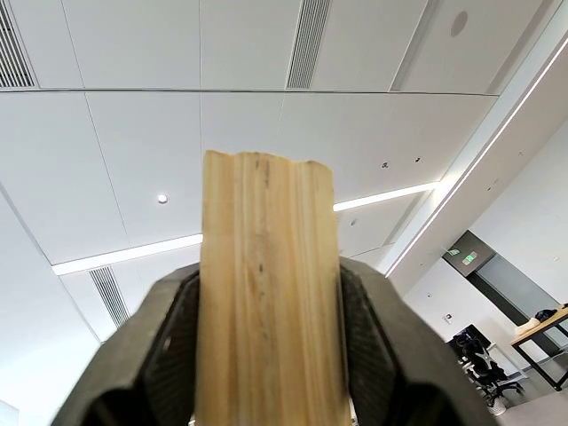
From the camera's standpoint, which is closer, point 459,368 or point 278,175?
point 459,368

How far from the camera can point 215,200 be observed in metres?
0.08

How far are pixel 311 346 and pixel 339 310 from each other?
1.3 centimetres

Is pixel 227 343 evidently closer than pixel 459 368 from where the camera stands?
No

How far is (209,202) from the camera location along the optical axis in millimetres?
84

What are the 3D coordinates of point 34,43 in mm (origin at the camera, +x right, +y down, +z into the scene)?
(-959, -761, 1028)

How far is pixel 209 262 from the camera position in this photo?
3.12 inches

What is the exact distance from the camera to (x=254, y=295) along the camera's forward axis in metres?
0.08

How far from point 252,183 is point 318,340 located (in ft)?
0.17

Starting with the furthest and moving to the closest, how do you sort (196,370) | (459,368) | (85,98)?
1. (85,98)
2. (196,370)
3. (459,368)

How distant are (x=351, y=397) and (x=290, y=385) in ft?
0.06

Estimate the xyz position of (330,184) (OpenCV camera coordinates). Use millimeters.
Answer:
(18, -19, 94)

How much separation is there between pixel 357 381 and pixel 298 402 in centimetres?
1.7

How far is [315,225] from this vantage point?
0.09 m

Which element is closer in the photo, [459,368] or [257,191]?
[459,368]

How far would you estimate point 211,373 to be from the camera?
0.241 feet

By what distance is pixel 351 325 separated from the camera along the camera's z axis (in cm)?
7.4

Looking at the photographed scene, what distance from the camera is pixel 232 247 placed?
80 millimetres

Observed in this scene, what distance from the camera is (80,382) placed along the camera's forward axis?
0.05m

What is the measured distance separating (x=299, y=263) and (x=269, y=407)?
0.04 m

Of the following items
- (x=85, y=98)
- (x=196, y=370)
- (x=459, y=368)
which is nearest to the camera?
(x=459, y=368)

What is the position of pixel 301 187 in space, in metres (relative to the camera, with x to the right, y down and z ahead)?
(0.007, -0.016, 0.088)
